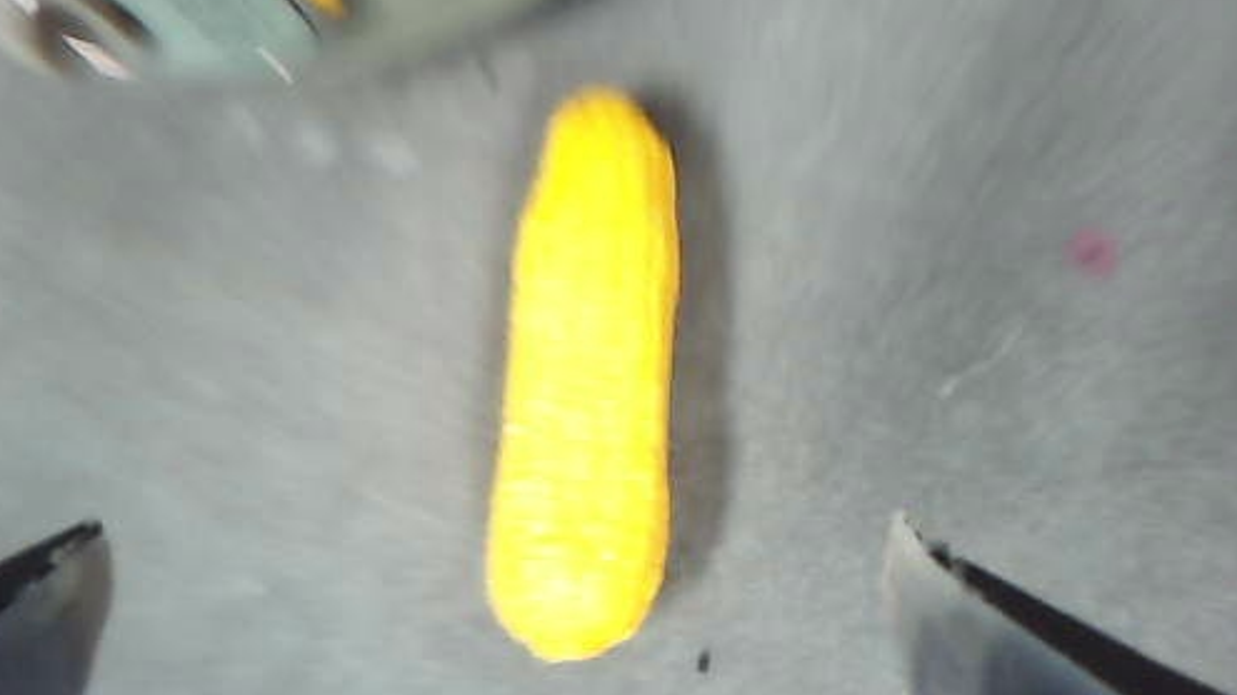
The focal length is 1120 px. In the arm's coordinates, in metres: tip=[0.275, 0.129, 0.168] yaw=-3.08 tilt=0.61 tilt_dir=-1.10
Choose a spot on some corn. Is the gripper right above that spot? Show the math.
Corn: at (583, 373)
Where the gripper would land: (671, 553)
Gap right in the image: about -0.018 m
Gap up in the image: about 0.041 m
Image right, in the arm's axes = (cos(yaw), sin(yaw)) = (cos(-3.08), sin(-3.08)) = (-0.998, -0.062)
Image up, in the arm's axes = (-sin(yaw), cos(yaw)) = (0.062, -0.998)
Move = gap right * image right + gap up * image up = -0.018 * (-0.998, -0.062) + 0.041 * (0.062, -0.998) = (0.021, -0.040) m
New position = tip + move = (0.275, 0.129) + (0.021, -0.040) = (0.296, 0.089) m
Distance to move = sqrt(0.021^2 + (-0.040)^2) = 0.045 m
Lined up (within 0.02 m)? 0.045 >= 0.02, so no
